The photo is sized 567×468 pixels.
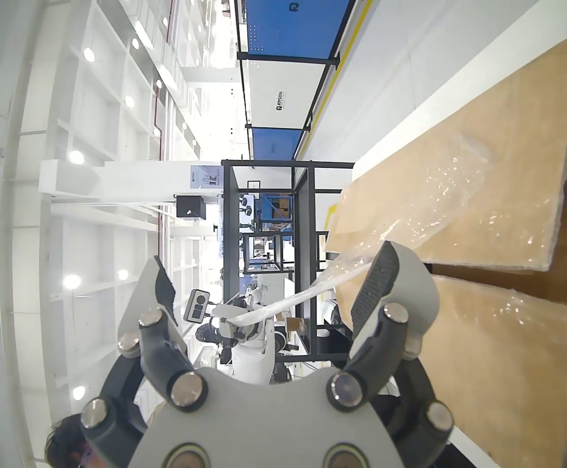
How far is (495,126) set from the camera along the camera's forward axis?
0.117 meters

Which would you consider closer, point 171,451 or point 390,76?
point 171,451

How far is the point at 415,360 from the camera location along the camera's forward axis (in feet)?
0.250

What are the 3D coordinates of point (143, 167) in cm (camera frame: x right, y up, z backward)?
(-209.8, 100.5, -330.1)

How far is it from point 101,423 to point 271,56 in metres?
3.058

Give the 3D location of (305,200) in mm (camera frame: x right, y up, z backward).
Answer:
(126, 137, -949)

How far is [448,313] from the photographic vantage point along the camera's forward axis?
0.148 metres

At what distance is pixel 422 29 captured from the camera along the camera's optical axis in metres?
1.068

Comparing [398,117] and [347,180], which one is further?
[347,180]

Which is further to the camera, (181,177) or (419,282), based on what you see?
(181,177)

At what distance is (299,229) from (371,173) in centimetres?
87.2

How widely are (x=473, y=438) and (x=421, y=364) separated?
14.1 centimetres

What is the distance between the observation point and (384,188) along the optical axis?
0.237m

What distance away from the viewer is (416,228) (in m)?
0.169

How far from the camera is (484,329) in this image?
0.119m

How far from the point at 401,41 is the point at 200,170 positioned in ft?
10.007

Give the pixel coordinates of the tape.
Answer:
[310,293]

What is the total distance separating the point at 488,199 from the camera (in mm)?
113
